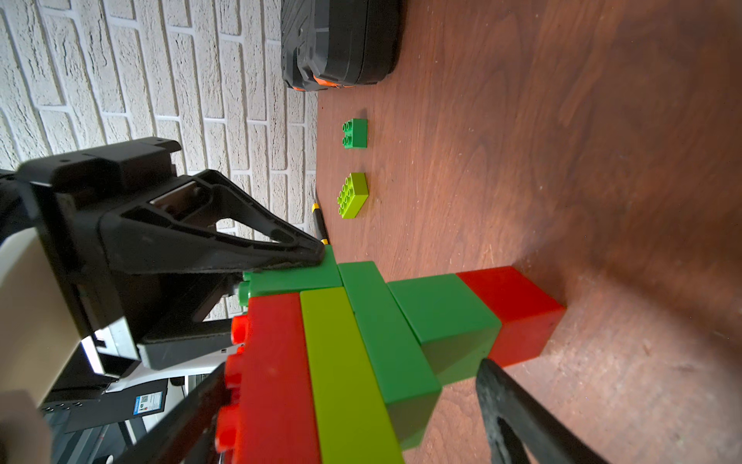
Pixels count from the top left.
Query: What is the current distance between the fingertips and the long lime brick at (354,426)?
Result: 29mm
